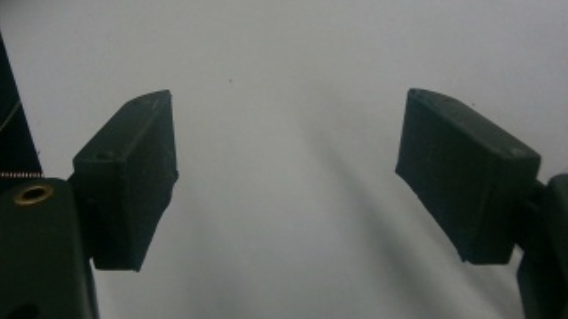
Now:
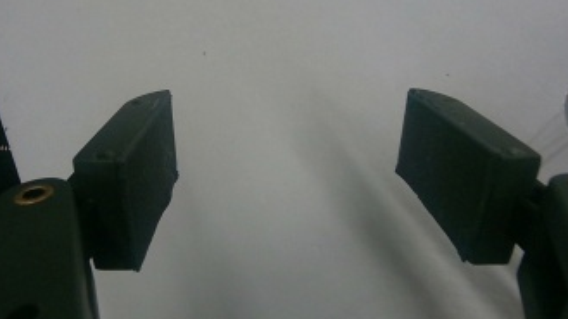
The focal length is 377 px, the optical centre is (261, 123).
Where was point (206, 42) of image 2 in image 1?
[233, 69]
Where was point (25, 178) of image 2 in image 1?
hidden
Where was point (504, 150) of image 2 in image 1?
on the gripper
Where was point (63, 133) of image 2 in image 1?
hidden
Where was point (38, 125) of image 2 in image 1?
[71, 151]
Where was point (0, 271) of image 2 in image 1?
on the gripper
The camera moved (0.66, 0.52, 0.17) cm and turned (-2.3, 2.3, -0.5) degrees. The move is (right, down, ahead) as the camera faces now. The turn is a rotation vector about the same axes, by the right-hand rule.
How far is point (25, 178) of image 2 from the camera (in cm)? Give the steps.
Same point in image 1: hidden, so can't triangulate
Depth by eye: about 18.9 cm
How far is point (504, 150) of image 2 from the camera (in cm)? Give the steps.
Same point in image 1: it moves with the camera, so can't triangulate
Depth by eye: about 7.2 cm
